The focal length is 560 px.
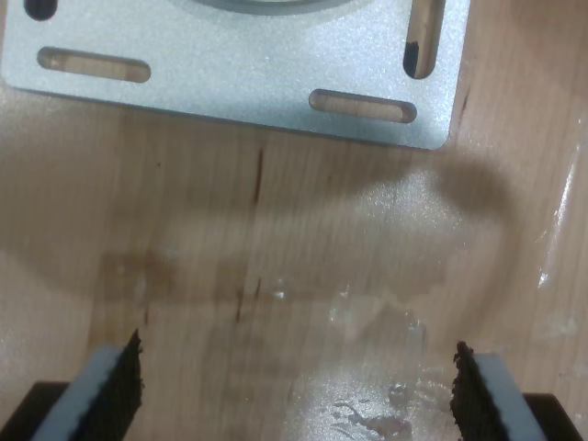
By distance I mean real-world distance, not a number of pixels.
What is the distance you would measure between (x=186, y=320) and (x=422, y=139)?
0.090 meters

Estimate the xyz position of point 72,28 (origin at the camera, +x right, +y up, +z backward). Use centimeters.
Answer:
(-6.4, 5.3, -15.7)

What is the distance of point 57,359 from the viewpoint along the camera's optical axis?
0.173m

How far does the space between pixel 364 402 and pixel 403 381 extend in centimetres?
1.4

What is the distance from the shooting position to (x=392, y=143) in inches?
6.49

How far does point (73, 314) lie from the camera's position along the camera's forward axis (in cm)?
17.1

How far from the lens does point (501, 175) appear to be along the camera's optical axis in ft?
0.565

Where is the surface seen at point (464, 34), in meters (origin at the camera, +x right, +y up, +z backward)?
(0.047, 0.053, -0.161)

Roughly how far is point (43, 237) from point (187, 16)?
78 millimetres

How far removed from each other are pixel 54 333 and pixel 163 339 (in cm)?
3.3

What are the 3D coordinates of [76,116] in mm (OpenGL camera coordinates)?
(-65, 30, -164)

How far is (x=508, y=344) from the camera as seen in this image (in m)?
0.179

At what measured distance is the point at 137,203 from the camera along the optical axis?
0.168 m

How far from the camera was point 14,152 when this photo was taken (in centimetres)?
16.4

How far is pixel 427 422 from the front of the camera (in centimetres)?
18.1

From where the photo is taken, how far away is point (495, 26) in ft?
0.545

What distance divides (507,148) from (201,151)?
0.303ft

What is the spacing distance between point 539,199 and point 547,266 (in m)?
0.021
